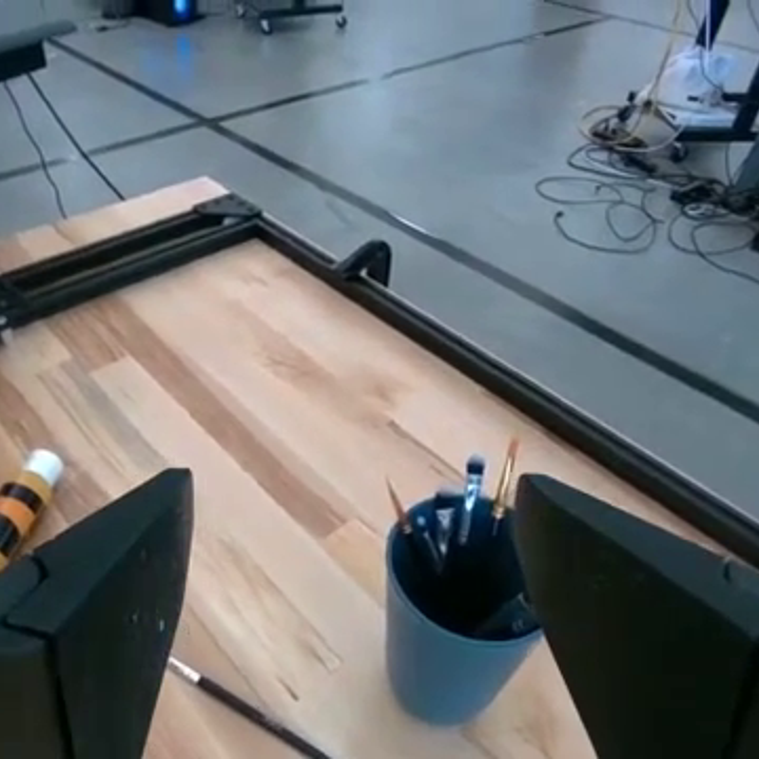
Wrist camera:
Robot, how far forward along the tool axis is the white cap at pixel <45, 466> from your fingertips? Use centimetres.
Around 35.2 centimetres.
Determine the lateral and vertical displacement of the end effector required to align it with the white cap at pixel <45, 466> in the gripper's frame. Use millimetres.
Left 191 millimetres and down 178 millimetres.
